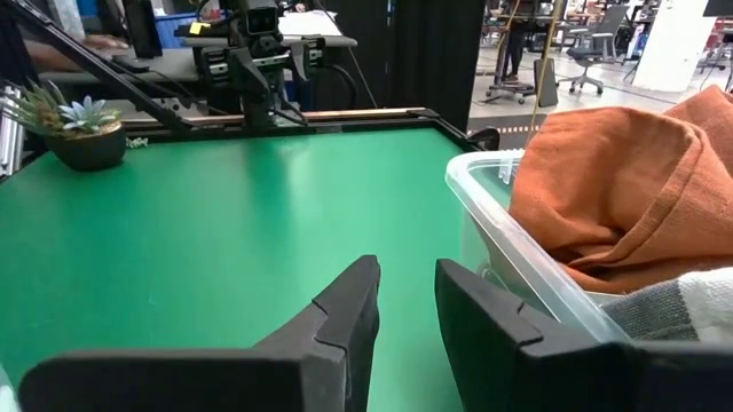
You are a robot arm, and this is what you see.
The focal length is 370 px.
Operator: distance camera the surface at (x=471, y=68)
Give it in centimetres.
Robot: Around 218.6 cm
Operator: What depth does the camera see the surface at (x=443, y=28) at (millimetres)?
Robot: Around 2074 mm
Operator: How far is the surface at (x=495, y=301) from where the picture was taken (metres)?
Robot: Around 0.076 m
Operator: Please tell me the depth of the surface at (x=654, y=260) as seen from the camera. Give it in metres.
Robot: Around 0.144 m
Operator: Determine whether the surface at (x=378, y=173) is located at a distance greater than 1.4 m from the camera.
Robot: No
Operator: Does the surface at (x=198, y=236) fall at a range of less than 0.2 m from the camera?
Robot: No
